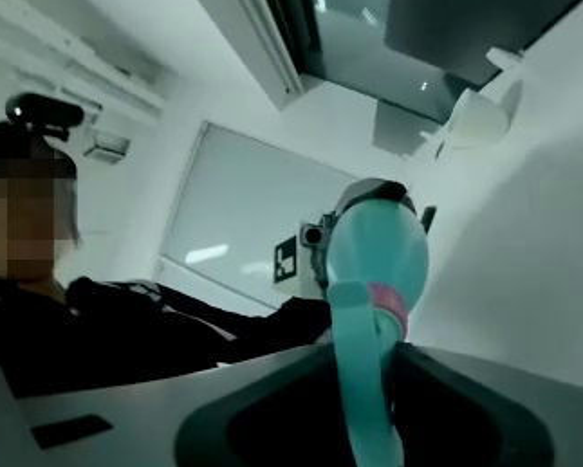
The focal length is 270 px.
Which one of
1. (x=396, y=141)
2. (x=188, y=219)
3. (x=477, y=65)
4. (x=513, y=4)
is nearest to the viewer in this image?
(x=513, y=4)

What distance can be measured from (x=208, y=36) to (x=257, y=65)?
0.338 meters

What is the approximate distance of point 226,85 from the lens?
183.0 centimetres

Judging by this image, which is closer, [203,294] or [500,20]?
[500,20]

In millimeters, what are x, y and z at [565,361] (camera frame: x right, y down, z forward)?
(180, 96, 118)

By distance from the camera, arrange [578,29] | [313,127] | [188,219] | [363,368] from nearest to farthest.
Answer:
1. [363,368]
2. [578,29]
3. [313,127]
4. [188,219]

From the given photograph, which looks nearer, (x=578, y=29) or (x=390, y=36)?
(x=578, y=29)

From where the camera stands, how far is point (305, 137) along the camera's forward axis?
6.311ft

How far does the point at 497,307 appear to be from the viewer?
230 mm

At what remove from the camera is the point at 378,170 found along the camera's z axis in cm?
183.2

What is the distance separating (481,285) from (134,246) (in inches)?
102.24

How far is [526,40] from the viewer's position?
254 mm

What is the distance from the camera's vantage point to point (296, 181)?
1965 mm

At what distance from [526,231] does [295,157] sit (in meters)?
1.841

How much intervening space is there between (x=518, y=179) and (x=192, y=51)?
1.745m

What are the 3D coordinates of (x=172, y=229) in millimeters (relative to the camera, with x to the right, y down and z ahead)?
(-958, -22, 2231)

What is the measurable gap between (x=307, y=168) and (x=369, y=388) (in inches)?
76.03

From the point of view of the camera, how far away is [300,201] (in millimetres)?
1971

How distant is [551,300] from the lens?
153 mm

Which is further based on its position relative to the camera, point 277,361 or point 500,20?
point 500,20

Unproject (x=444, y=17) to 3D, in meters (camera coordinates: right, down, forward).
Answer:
(0.221, -0.347, 0.309)

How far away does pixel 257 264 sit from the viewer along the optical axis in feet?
6.844

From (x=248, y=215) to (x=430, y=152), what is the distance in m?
1.451
